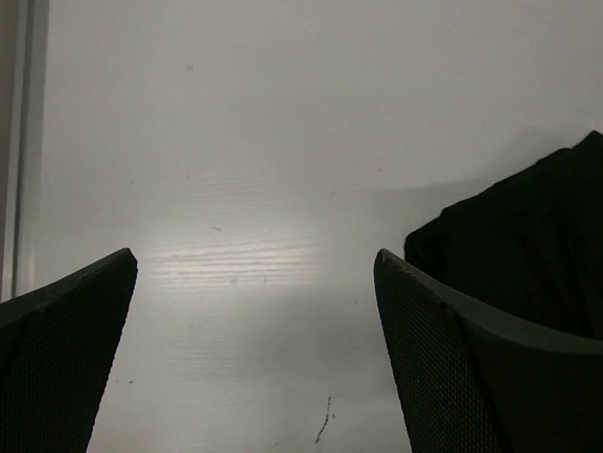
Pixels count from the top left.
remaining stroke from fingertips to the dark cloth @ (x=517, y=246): 12 centimeters.
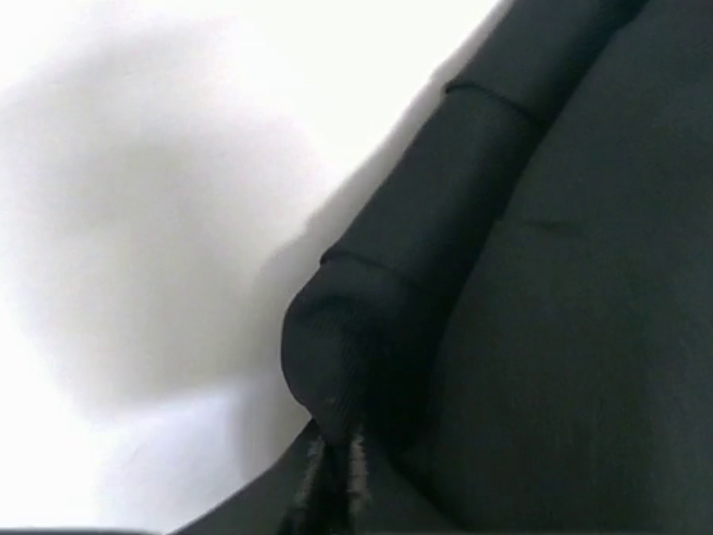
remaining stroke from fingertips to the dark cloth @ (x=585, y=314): 2 centimeters.
